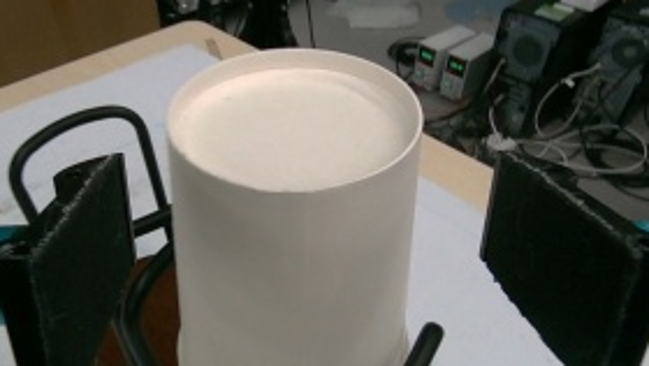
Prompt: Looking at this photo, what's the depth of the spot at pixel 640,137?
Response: 160cm

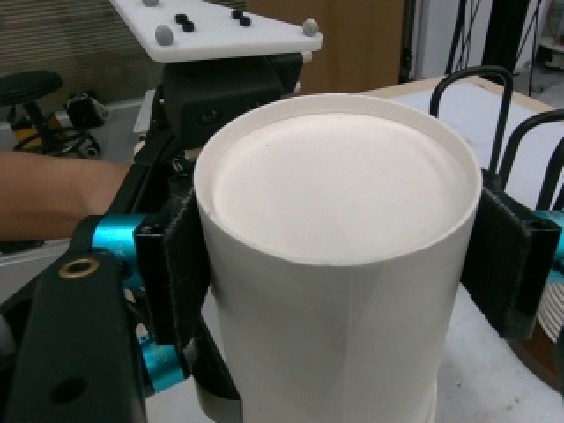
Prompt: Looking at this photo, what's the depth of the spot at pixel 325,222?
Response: 7cm

